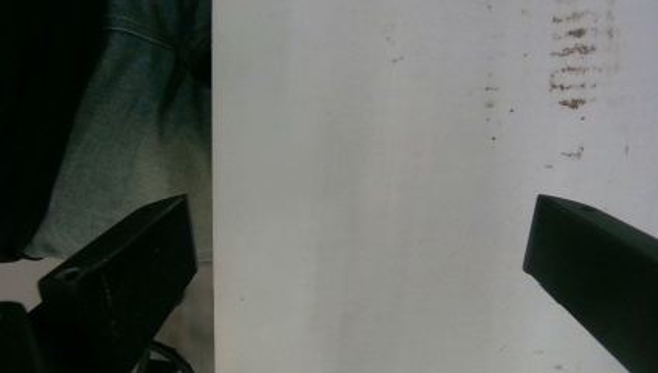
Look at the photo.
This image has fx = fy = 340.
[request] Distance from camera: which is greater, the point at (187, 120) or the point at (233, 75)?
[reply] point at (187, 120)
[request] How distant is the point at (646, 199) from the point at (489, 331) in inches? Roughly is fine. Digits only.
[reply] 5
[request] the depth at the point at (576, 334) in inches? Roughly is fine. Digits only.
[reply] 9
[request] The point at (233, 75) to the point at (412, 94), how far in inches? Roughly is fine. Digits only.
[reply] 5
